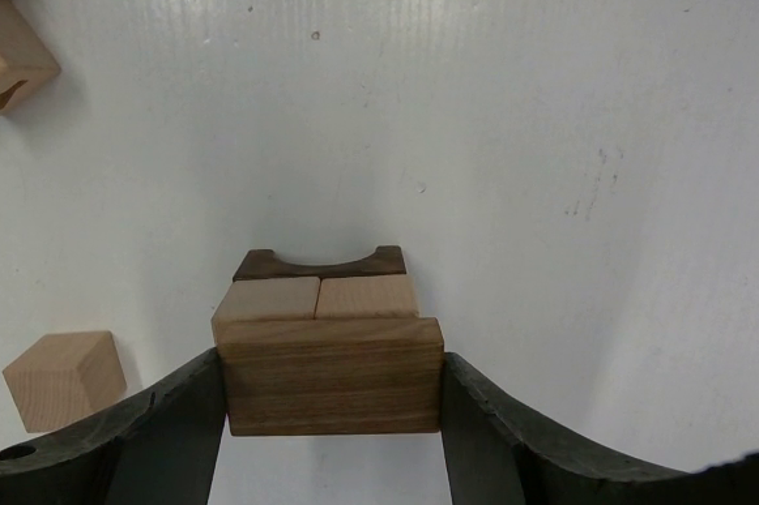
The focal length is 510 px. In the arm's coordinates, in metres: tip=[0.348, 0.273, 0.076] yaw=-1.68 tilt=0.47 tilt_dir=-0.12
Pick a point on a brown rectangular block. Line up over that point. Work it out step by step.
Brown rectangular block: pixel (357, 376)
Where the gripper would land: (333, 362)
Offset right in the picture ≈ 0.007 m
Offset up in the picture ≈ 0.003 m
Picture right, in the arm's axes = (cos(yaw), sin(yaw)) = (cos(-1.68), sin(-1.68)) = (-0.109, -0.994)
Picture up, in the arm's axes = (-sin(yaw), cos(yaw)) = (0.994, -0.109)
Move = offset right · picture right + offset up · picture up = 0.007 · (-0.109, -0.994) + 0.003 · (0.994, -0.109) = (0.002, -0.007) m
Target = tip + move = (0.348, 0.273) + (0.002, -0.007) = (0.350, 0.266) m
Distance to move = √(0.002² + (-0.007)²) = 0.007 m
Lined up already (within 0.02 m)? 0.007 < 0.02, so yes
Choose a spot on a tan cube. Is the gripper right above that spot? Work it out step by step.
Tan cube: pixel (67, 379)
Where the gripper would land: (333, 362)
Offset right in the picture ≈ -0.102 m
Offset up in the picture ≈ -0.027 m
Picture right, in the arm's axes = (cos(yaw), sin(yaw)) = (cos(-1.68), sin(-1.68)) = (-0.109, -0.994)
Picture up, in the arm's axes = (-sin(yaw), cos(yaw)) = (0.994, -0.109)
Move = offset right · picture right + offset up · picture up = -0.102 · (-0.109, -0.994) + (-0.027) · (0.994, -0.109) = (-0.016, 0.104) m
Target = tip + move = (0.348, 0.273) + (-0.016, 0.104) = (0.332, 0.377) m
Distance to move = √((-0.016)² + 0.104²) = 0.105 m
Lined up (within 0.02 m)? 0.105 ≥ 0.02, so no
